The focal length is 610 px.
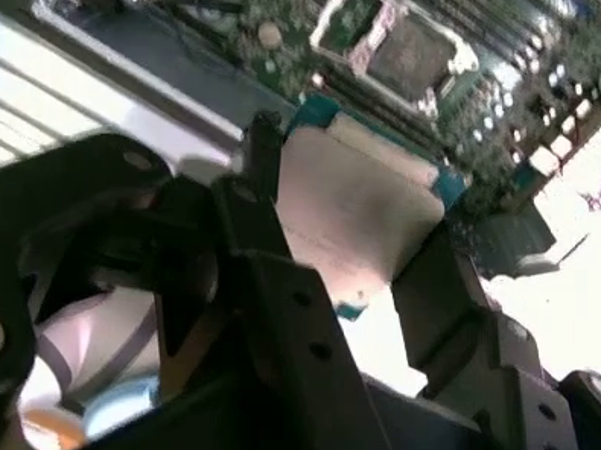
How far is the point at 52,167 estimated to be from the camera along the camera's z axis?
0.306 feet

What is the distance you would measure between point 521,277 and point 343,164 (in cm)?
37.7

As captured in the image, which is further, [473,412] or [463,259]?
[463,259]

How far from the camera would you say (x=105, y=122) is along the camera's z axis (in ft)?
1.987

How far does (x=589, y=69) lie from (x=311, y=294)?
0.529m

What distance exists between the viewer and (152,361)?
1.524 ft

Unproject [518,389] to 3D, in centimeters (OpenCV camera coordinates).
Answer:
(3.4, 2.6, 9.3)

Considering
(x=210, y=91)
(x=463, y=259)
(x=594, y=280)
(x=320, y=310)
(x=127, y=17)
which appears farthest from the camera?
(x=594, y=280)

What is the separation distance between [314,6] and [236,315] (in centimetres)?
47.4

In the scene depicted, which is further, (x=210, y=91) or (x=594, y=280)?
(x=594, y=280)

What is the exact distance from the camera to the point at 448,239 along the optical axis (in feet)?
0.467

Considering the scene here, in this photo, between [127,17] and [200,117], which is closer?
[200,117]

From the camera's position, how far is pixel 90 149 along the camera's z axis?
101 millimetres

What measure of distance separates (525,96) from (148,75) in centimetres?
33.5

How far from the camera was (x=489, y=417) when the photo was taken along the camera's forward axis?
93mm

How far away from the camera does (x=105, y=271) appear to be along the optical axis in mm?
100

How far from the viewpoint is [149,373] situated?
465 millimetres

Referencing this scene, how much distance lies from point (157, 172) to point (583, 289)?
2.162ft

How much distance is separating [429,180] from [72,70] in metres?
0.522

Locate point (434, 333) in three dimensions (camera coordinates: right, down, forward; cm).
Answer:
(2.9, 2.4, 13.2)

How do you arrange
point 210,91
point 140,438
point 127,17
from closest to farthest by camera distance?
point 140,438, point 210,91, point 127,17

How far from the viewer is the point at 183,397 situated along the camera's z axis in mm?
73

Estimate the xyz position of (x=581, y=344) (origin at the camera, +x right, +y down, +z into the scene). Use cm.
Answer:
(33.1, 14.1, 70.1)
